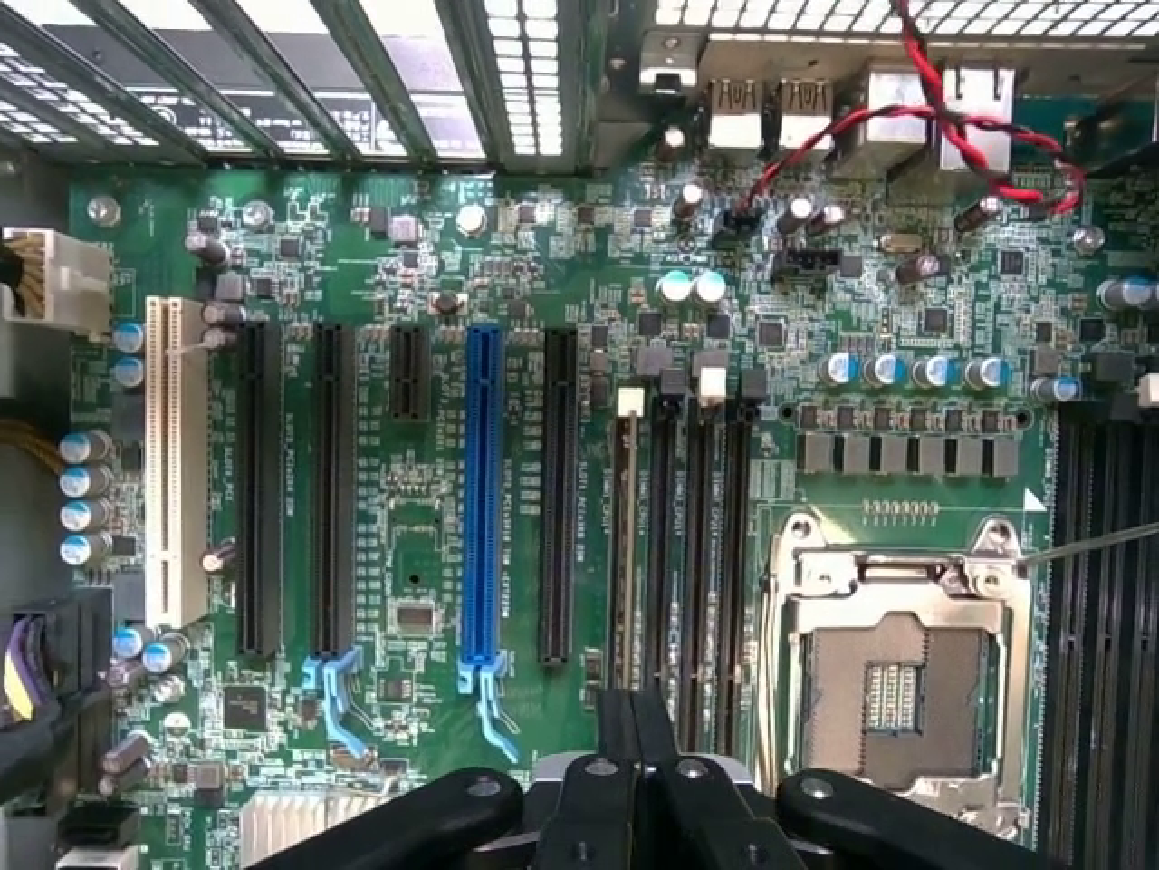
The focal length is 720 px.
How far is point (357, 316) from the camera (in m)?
0.199
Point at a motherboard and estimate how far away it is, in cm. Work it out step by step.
Position in the image: (477, 452)
Endpoints: (72, 521), (1053, 502)
Apparent size = sqrt((1053 - 72)^2 + (521 - 502)^2) = 981 px
True size: about 27.3 cm
Depth = focal length * true size / apparent size = 720 * 27.3 / 981 = 20.0 cm
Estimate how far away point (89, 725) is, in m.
0.193
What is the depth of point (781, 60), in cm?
16.8
